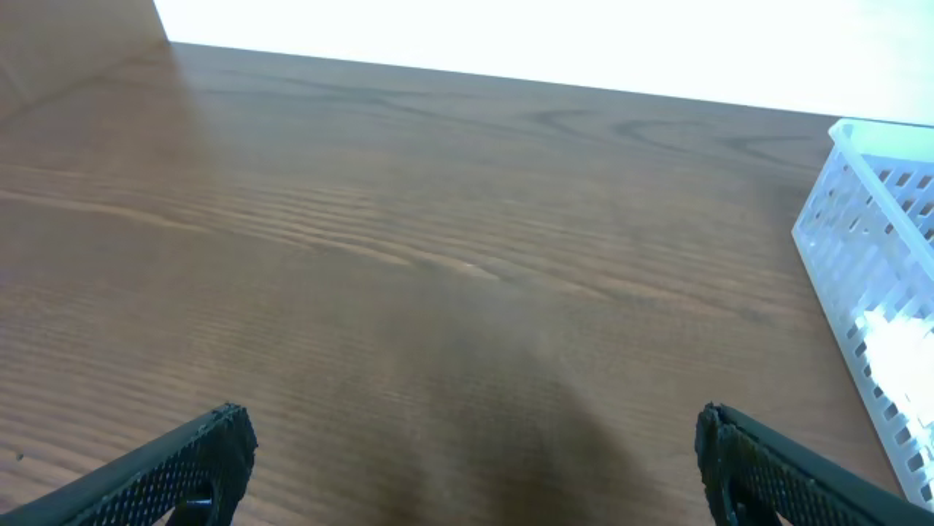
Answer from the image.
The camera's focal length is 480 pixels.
(1) Distance of the container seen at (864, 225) from the lens, in centimeters?
Solution: 27.7 cm
(2) is the container on the gripper's right side
(Y/N)
Solution: Y
